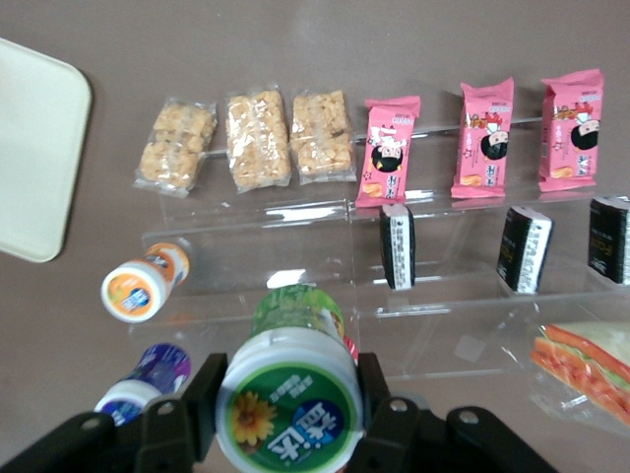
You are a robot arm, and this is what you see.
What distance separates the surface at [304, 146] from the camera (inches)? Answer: Somewhere near 17.0 in.
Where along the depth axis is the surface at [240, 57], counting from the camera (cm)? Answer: Around 45.2 cm.
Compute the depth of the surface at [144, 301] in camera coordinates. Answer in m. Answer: The camera is 0.350 m from the surface at [144, 301].
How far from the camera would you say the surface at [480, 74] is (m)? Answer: It's 0.445 m away.
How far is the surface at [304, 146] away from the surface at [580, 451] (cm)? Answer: That's roughly 61.1 cm.
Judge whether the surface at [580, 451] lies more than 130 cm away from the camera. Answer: No
